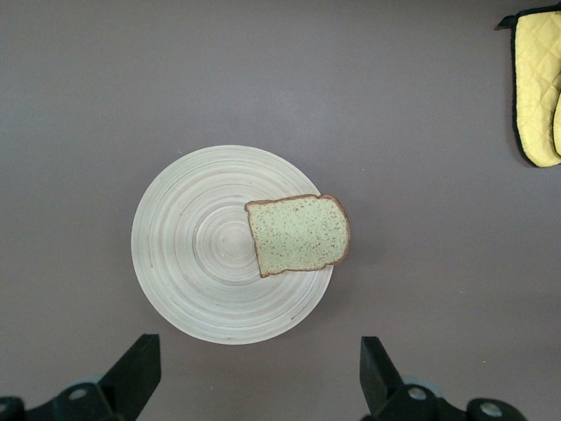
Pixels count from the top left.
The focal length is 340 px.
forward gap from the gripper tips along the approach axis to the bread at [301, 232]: 32.1 centimetres
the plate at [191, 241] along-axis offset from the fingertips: 35.7 centimetres
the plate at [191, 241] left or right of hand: left
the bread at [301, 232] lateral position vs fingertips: right: 3.5 centimetres
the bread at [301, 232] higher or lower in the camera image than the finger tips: higher
